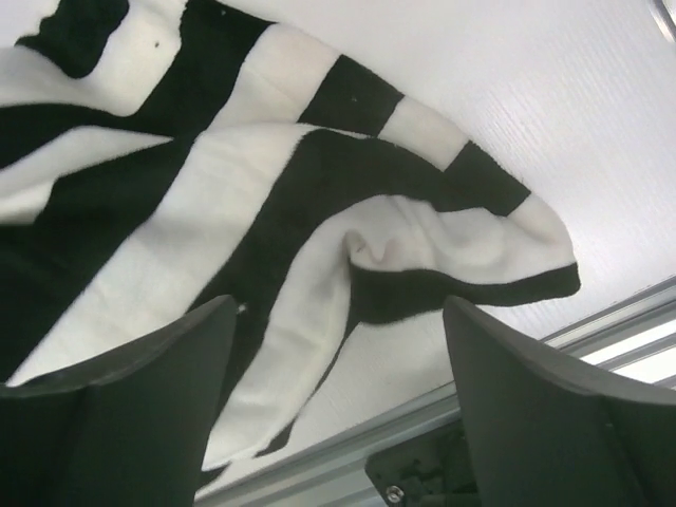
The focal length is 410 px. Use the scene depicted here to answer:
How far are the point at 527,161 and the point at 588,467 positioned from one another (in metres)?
0.259

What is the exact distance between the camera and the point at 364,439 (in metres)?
0.376

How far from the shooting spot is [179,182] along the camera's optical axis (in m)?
0.310

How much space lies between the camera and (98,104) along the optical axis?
0.329m

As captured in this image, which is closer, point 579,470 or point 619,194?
point 579,470

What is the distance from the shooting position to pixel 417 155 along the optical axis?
0.954ft

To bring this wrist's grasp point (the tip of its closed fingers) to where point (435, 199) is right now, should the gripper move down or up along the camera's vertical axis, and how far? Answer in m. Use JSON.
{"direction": "up", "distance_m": 0.055}

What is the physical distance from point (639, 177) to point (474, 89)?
0.407 feet

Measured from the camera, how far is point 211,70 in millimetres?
309

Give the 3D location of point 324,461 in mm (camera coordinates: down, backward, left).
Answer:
(202, -398, 12)

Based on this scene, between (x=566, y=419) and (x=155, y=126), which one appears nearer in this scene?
(x=566, y=419)

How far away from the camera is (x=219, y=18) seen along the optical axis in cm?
29.8

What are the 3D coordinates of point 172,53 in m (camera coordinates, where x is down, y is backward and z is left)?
(-0.149, -0.310, 0.123)

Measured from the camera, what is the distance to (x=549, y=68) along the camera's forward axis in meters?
0.271

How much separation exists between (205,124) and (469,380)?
0.899ft

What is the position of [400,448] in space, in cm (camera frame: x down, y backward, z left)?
(17.2, -36.0, -5.6)

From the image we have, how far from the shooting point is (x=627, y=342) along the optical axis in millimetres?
298

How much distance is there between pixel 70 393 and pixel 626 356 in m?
0.351

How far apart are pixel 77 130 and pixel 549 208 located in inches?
14.21

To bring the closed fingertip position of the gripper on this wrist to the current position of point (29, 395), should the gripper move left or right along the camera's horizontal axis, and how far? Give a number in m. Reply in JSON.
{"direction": "left", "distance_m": 0.041}

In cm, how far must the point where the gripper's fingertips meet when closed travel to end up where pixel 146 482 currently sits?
8.1

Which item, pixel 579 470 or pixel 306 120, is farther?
pixel 306 120

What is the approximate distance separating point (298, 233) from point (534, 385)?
240mm

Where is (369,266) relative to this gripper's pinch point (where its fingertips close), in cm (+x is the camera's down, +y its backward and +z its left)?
(-0.7, -15.4, -2.4)

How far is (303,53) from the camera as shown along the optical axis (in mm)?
300
